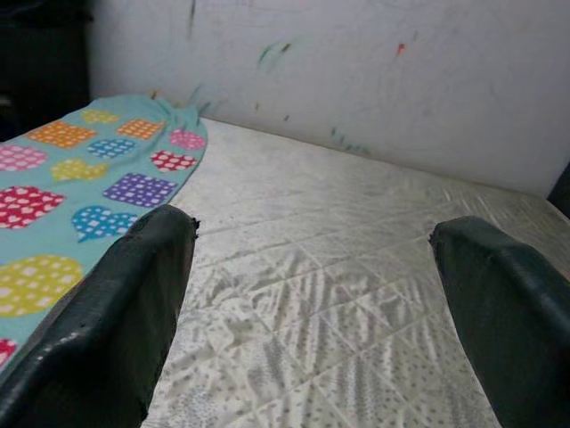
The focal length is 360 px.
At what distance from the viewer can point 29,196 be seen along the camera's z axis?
0.75 metres

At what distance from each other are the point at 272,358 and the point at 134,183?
0.56 m

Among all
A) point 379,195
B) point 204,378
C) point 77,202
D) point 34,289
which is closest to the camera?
point 204,378

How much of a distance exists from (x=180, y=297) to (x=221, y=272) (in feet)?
1.97

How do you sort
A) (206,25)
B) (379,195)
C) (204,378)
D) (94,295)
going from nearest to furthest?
1. (94,295)
2. (204,378)
3. (379,195)
4. (206,25)

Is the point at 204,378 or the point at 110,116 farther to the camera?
the point at 110,116

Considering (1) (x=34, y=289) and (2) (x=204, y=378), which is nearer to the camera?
(2) (x=204, y=378)

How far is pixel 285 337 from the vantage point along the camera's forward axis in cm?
57.6

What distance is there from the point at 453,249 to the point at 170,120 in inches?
49.32

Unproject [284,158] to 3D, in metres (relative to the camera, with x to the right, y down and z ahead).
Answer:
(-0.003, -0.167, 1.200)

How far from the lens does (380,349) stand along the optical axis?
595 millimetres

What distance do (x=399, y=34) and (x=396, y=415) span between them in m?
1.13

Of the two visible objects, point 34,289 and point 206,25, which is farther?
point 206,25

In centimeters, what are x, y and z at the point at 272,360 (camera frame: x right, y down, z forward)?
(-2.0, 22.4, 53.5)

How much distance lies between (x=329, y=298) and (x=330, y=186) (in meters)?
0.47

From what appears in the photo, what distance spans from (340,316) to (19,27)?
45.02 inches

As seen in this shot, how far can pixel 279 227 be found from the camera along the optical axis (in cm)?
84.1

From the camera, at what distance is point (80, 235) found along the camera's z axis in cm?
68.4

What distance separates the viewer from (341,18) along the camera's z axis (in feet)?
3.93

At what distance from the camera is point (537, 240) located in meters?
1.05

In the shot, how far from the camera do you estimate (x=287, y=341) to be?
572mm

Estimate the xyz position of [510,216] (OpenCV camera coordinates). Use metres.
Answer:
(0.720, 0.023, 1.156)

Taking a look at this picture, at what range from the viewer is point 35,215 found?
0.71 meters
